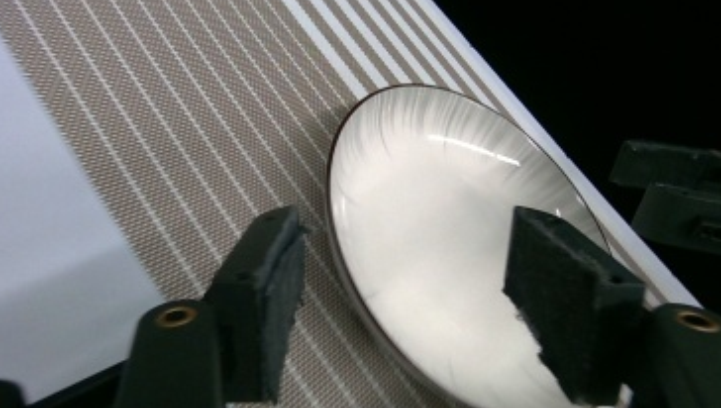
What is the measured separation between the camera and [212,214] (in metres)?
0.18

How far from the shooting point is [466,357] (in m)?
0.20

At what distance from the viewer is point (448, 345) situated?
0.20m

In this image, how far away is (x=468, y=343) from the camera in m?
0.20

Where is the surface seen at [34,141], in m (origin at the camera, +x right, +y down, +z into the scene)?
(-0.123, -0.024, 0.165)

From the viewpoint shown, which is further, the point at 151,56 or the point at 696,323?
the point at 151,56

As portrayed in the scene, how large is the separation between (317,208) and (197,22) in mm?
123

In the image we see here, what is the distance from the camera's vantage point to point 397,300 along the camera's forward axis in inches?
7.67

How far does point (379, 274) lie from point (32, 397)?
0.13m

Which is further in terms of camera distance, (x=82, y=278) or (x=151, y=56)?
(x=151, y=56)

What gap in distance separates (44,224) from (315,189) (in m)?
0.11

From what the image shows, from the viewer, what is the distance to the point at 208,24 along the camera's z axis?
0.776 ft

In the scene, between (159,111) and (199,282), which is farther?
(159,111)

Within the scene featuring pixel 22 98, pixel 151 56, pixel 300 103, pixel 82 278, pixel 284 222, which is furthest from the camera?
pixel 300 103

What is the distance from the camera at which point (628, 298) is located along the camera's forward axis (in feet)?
0.22

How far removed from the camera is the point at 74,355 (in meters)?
0.14

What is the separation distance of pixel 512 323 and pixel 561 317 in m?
0.16

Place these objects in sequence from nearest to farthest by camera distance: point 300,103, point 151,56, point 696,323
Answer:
point 696,323
point 151,56
point 300,103

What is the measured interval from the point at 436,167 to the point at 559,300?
18.6 cm

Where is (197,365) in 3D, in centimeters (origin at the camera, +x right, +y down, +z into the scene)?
(-2.1, 2.1, 5.6)

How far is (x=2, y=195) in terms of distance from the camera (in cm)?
15.1

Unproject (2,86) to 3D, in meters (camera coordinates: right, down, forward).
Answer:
(-0.139, -0.046, 0.169)

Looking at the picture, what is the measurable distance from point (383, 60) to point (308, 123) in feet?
0.31
